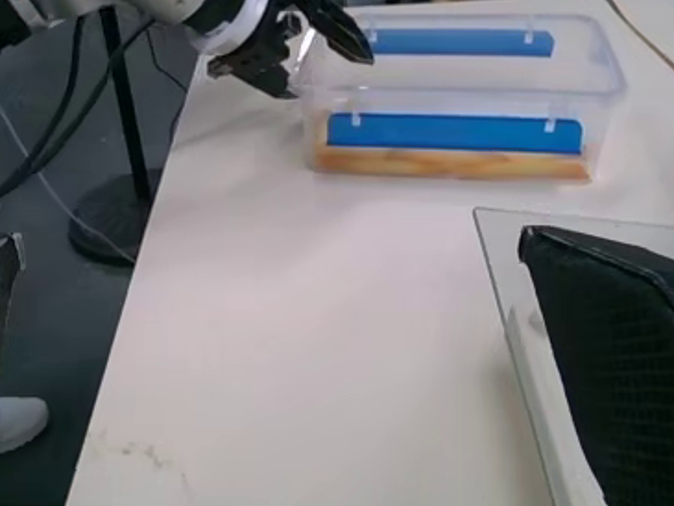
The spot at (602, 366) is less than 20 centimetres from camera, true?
Yes
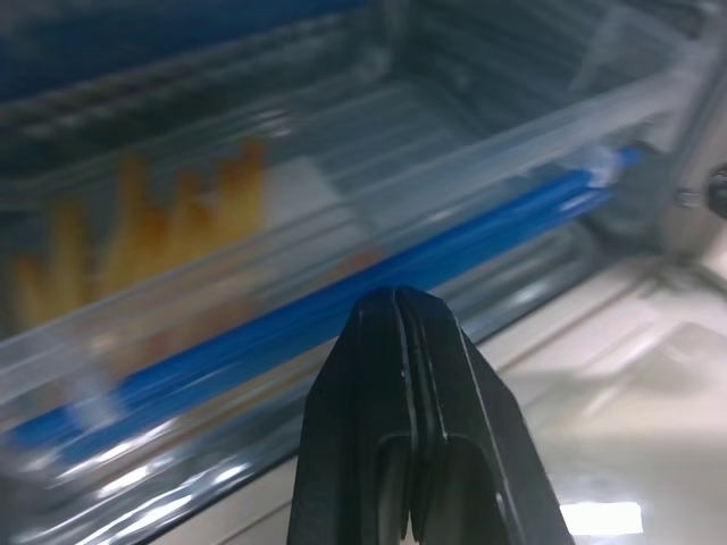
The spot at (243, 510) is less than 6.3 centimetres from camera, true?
No
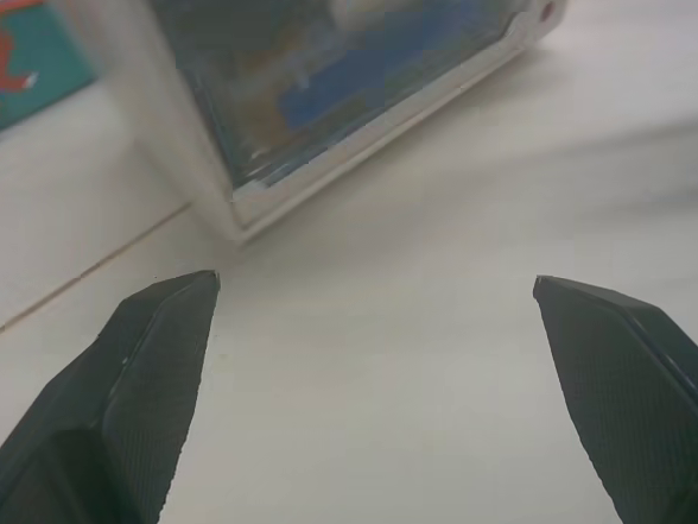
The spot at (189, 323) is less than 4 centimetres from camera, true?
No
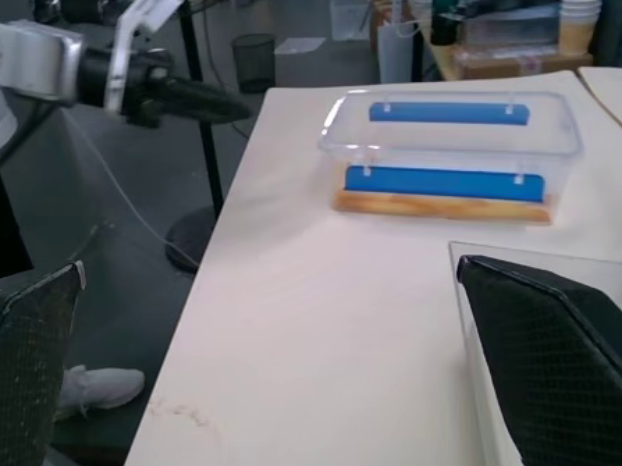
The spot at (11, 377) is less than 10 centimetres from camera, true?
Yes
